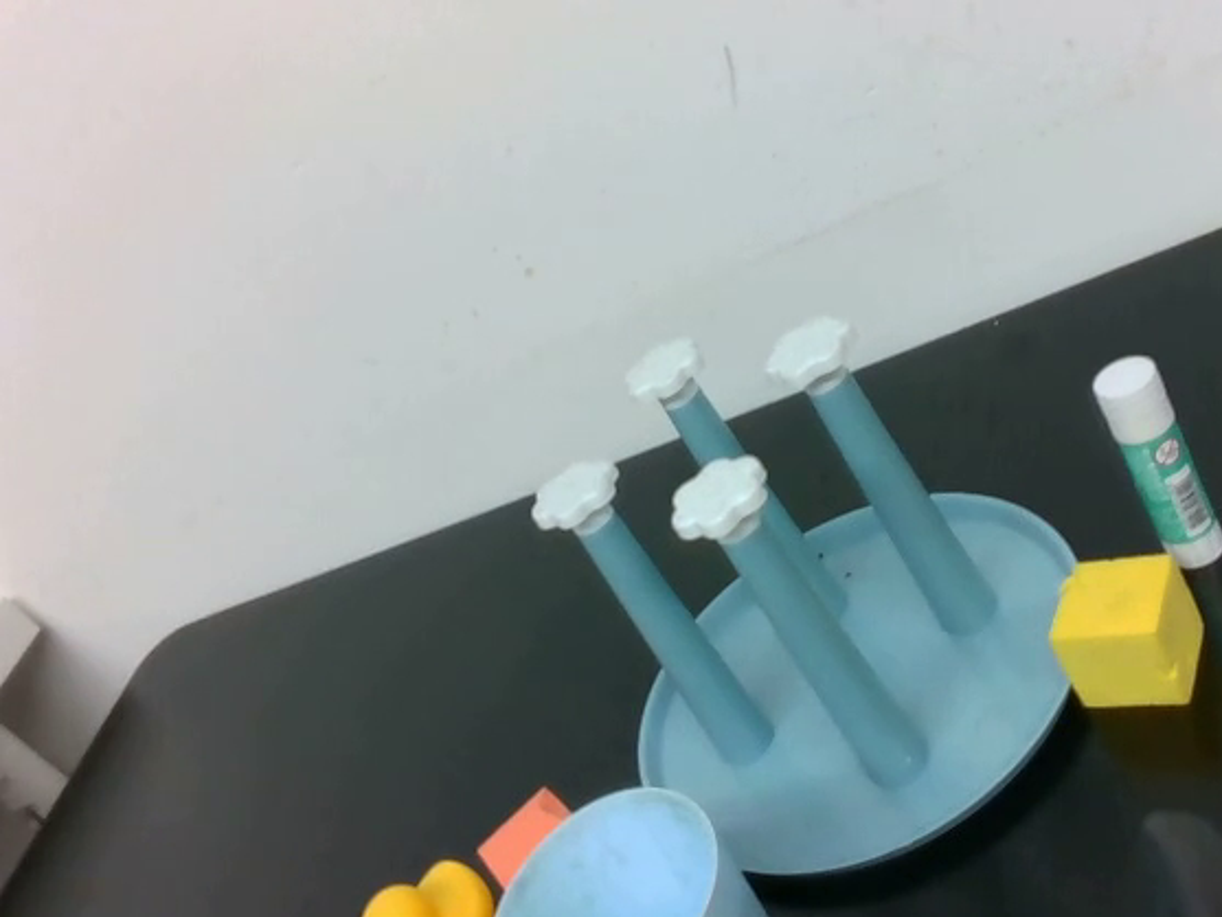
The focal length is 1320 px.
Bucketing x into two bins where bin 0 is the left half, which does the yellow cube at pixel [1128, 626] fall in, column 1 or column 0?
column 1
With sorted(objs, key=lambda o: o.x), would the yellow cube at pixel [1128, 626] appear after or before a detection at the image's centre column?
after
